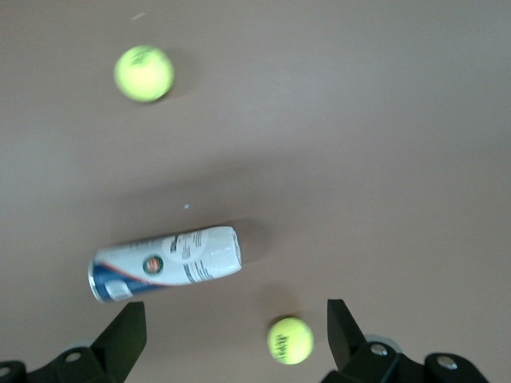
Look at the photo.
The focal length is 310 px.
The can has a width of 0.071 meters.
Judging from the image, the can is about 0.217 meters long.
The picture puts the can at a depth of 0.434 meters.
